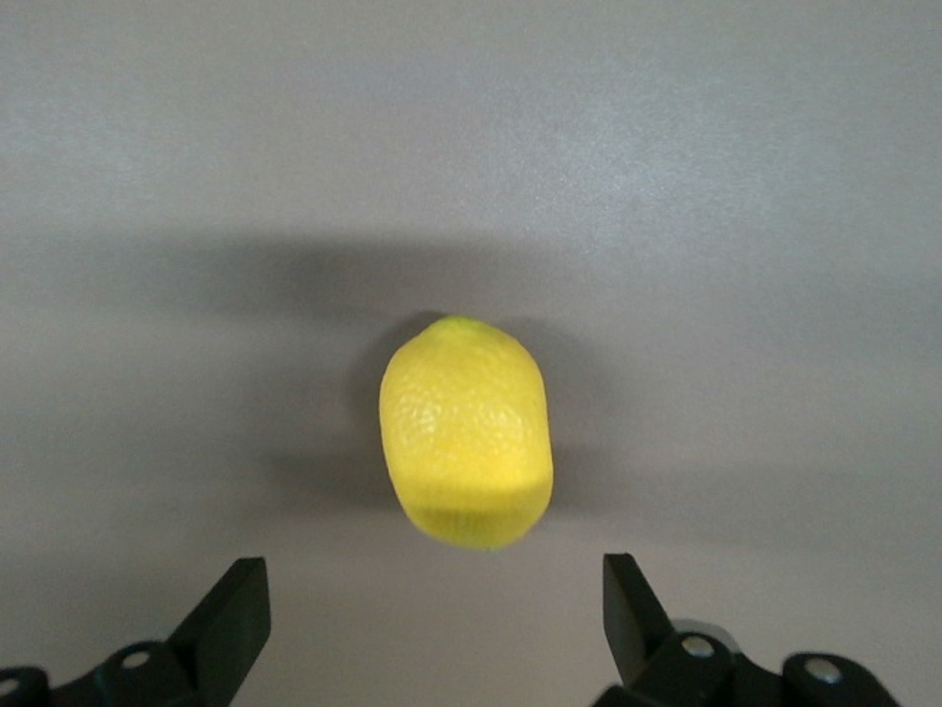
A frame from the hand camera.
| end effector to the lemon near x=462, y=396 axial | 2 centimeters |
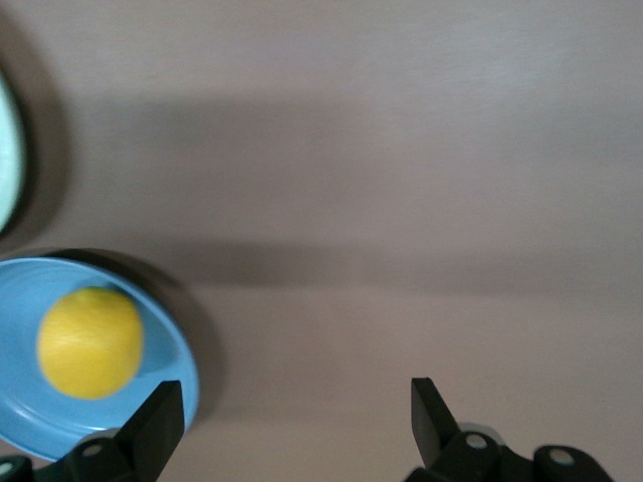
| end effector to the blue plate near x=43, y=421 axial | 17 centimeters |
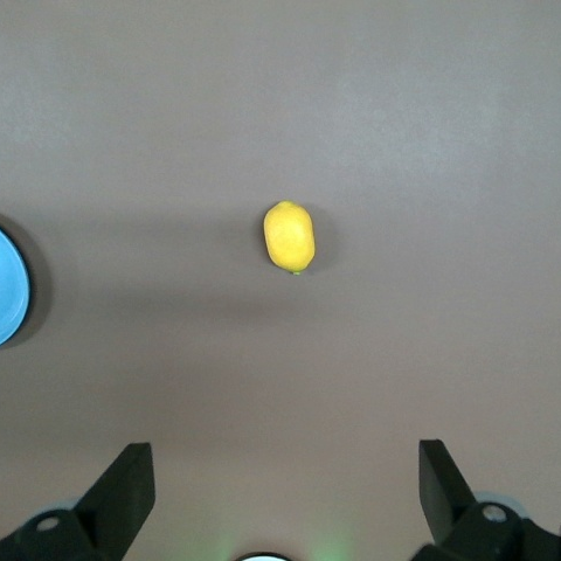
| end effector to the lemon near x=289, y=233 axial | 37 centimeters |
